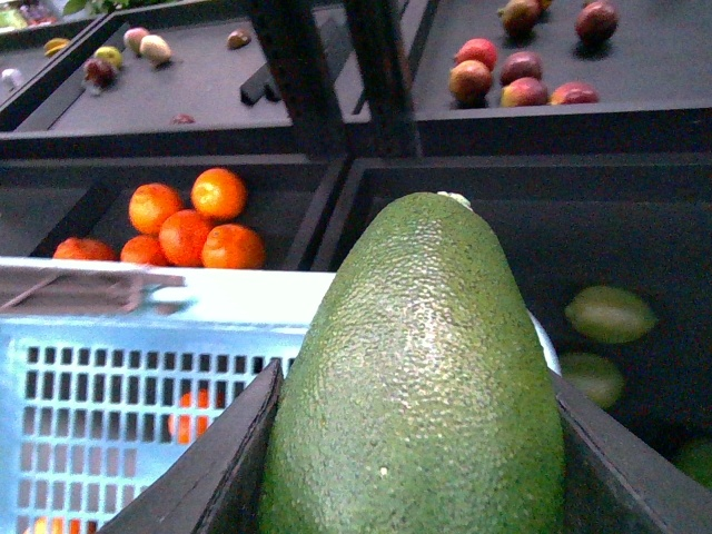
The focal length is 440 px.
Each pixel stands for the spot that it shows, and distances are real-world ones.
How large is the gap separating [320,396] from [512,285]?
0.04 meters

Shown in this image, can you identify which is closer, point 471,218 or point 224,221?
point 471,218

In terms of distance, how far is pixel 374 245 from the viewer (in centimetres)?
8.8

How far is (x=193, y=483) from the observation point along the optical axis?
0.06m

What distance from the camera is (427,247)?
0.08 m

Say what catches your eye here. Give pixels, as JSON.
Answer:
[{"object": "basket", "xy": [246, 306]}]

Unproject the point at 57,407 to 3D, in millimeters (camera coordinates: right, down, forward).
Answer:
(-230, 104, 337)

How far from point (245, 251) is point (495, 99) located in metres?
0.57

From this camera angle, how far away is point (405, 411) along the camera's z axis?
2.55 inches

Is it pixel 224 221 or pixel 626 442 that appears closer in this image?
pixel 626 442

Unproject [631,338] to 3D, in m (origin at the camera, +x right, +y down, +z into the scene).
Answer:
(0.312, 0.076, 0.499)

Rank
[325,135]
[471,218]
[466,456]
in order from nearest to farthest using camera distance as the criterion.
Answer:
[466,456] → [471,218] → [325,135]

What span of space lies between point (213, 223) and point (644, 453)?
779 millimetres

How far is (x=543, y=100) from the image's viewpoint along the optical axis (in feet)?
2.56

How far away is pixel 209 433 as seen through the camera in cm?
7.1

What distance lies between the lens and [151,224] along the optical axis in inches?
30.96

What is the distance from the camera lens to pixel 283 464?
70mm
